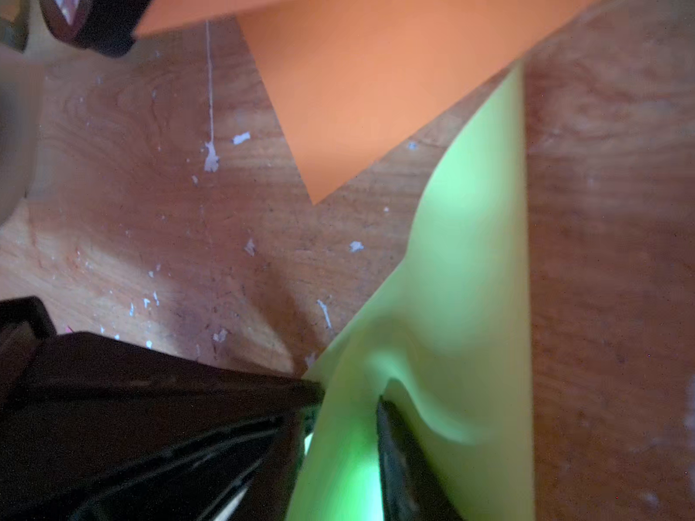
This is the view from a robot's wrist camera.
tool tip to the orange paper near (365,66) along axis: 49 mm.
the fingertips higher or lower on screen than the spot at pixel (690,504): Higher.
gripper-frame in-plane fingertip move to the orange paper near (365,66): 7 mm right / 96 mm up.
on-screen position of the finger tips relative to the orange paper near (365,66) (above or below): Below.
